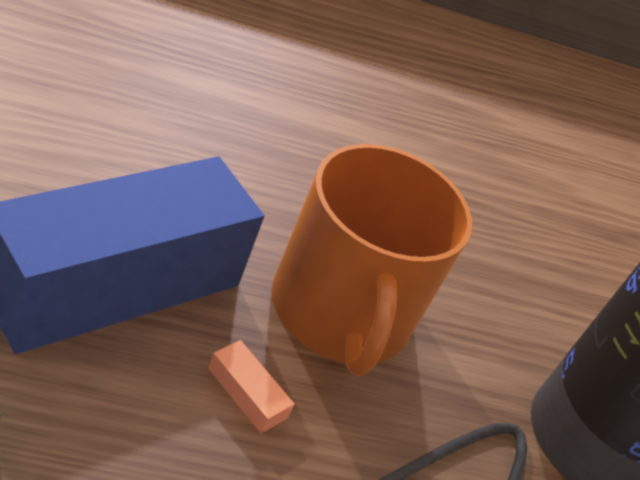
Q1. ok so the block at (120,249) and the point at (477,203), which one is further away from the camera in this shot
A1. point at (477,203)

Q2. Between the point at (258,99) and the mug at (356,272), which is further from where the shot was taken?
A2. point at (258,99)

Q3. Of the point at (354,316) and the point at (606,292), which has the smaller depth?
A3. point at (354,316)

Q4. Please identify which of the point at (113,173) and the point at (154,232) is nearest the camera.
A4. point at (154,232)

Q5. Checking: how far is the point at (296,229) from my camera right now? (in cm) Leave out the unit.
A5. 52.3

